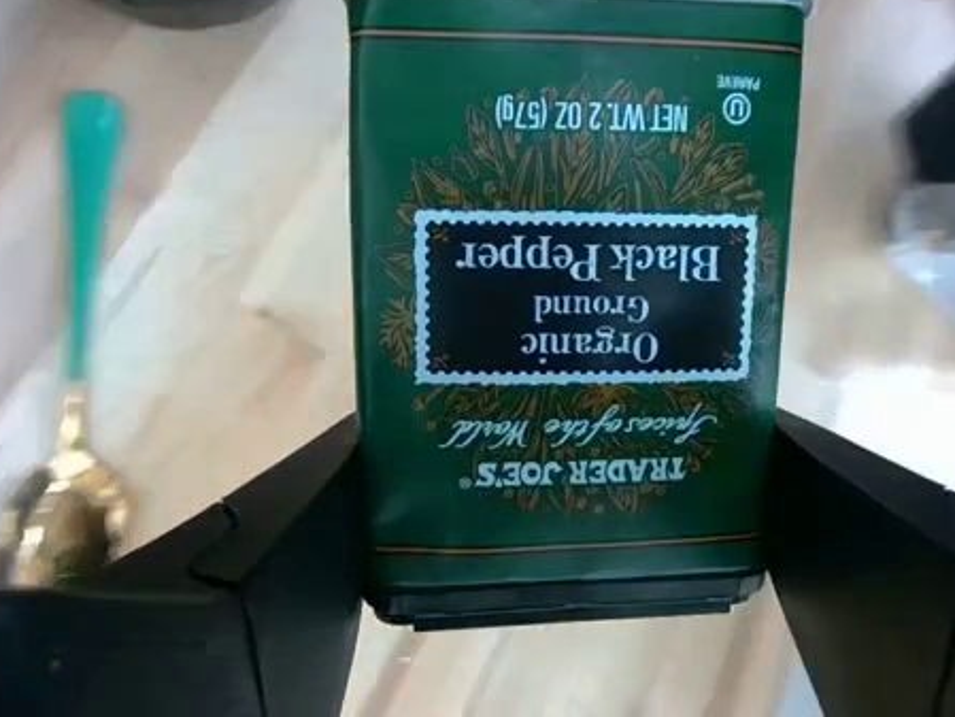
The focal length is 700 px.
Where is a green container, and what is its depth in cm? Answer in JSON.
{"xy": [577, 103], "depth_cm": 8.1}
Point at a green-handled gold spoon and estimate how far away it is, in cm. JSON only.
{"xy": [66, 515], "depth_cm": 24.0}
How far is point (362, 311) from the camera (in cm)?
8.4
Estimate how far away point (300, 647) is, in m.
0.072
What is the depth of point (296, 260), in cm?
29.2
